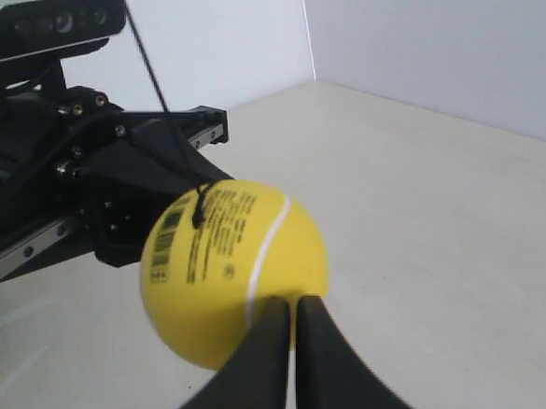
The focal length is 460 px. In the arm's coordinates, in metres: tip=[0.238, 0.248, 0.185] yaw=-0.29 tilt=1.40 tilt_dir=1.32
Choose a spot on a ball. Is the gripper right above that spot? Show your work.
Ball: at (229, 265)
Spot straight below the gripper: (295, 329)
Gap right in the image ≈ -0.013 m
Gap up in the image ≈ 0.004 m
Image right, in the arm's axes = (cos(yaw), sin(yaw)) = (cos(-0.29), sin(-0.29)) = (0.958, -0.286)
Image up, in the arm's axes = (-sin(yaw), cos(yaw)) = (0.286, 0.958)
Move = gap right × image right + gap up × image up = -0.013 × (0.958, -0.286) + 0.004 × (0.286, 0.958) = (-0.011, 0.008) m
Target = tip + move = (0.238, 0.248) + (-0.011, 0.008) = (0.227, 0.256) m
Length of the move = √((-0.011)² + 0.008²) = 0.014 m
Lined up (within 0.02 m)? 0.014 < 0.02, so yes
